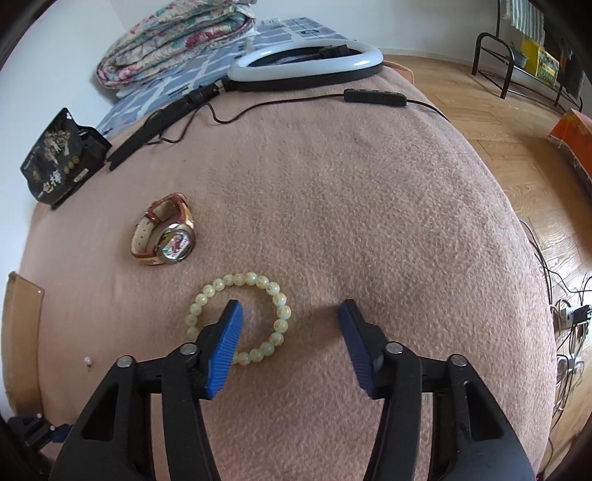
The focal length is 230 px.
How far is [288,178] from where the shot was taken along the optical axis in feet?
0.55

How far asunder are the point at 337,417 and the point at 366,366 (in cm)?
4.8

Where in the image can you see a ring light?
(307, 65)

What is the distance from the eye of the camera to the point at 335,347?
10.8 cm

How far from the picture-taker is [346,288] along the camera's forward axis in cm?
12.1

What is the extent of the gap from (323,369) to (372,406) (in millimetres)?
34

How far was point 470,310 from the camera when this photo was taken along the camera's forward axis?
9.8 cm

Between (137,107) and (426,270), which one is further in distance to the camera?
(137,107)

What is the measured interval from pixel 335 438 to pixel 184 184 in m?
0.23

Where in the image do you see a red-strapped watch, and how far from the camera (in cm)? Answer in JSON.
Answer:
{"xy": [167, 237], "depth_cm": 14.1}

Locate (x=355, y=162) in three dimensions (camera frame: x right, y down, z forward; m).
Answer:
(0.049, -0.063, 0.160)

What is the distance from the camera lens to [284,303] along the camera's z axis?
0.403 ft

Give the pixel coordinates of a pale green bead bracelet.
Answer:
(255, 281)

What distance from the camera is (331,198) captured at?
0.491 feet

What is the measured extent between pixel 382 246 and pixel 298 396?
0.10m

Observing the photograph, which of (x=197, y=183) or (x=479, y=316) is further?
(x=197, y=183)

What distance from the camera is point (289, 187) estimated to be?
16.2 centimetres

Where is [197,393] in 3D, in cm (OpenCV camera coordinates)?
(-3.2, 5.0, 6.1)

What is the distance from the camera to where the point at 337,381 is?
0.10 meters

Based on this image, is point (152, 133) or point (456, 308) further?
point (152, 133)
